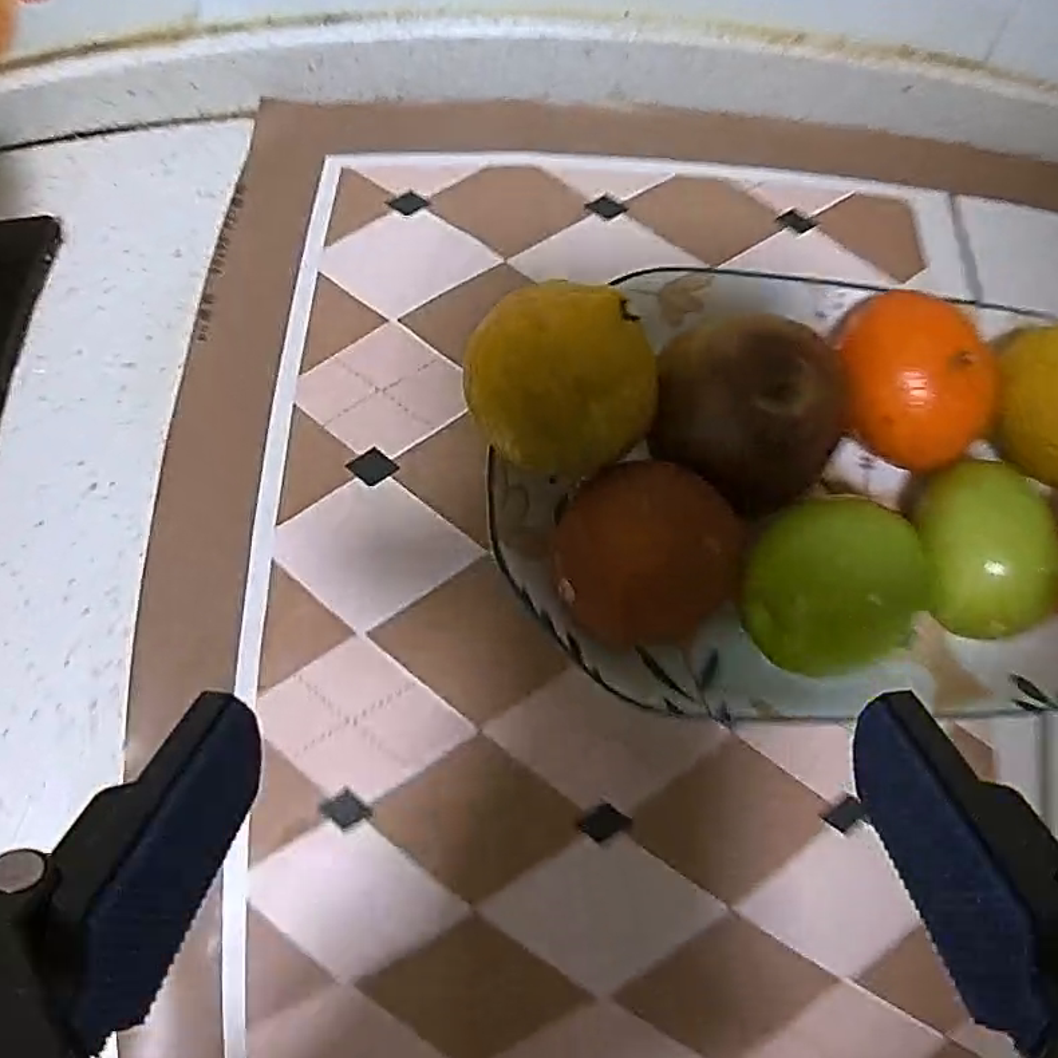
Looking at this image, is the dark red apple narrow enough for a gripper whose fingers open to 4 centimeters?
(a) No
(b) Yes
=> (a) No
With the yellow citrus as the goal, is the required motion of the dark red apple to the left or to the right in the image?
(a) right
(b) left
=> (b) left
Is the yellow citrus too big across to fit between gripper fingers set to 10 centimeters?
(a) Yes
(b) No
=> (b) No
